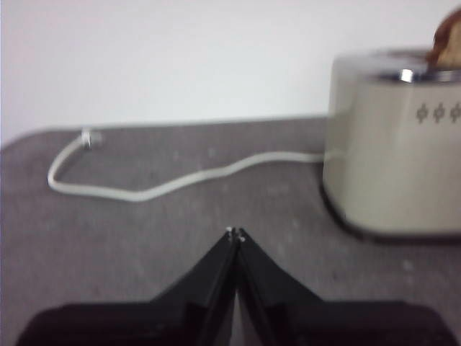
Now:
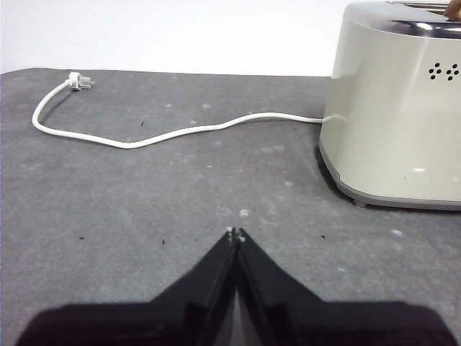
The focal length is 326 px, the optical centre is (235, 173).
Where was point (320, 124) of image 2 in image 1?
[322, 163]
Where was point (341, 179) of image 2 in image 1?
[347, 215]
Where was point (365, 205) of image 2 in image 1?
[374, 241]
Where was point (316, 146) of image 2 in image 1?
[320, 184]
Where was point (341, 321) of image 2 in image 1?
on the gripper
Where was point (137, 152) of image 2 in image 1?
[147, 203]
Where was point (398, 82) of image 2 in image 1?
[389, 122]
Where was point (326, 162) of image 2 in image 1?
[331, 200]
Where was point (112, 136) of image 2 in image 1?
[124, 188]
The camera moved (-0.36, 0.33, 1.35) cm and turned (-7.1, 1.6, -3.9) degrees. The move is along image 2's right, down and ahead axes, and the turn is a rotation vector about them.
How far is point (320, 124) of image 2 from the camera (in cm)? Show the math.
Match in image 1: (322, 163)
Lens distortion: small
Without the rotation = (322, 163) rotated by (7.1, -1.6, 3.9) degrees = (315, 128)
Disparity in x = 315 − 320 = -5 px, too small to triangulate
Depth ≈ 51.3 cm
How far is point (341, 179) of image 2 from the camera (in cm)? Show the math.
Match in image 1: (347, 215)
Lens distortion: small
Without the rotation = (347, 215) rotated by (7.1, -1.6, 3.9) degrees = (334, 181)
Disparity in x = 334 − 341 = -7 px, too small to triangulate
Depth ≈ 34.2 cm
